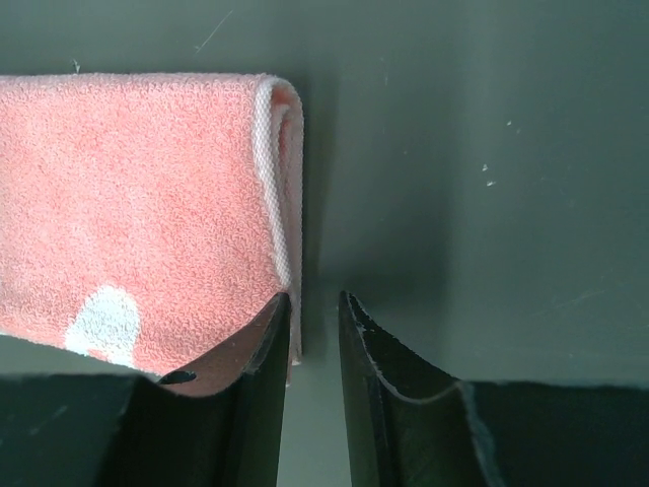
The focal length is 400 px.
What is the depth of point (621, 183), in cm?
11.5
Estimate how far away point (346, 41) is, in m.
0.135
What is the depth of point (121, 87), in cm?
14.5
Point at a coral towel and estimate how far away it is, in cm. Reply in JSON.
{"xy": [152, 187], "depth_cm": 15.2}
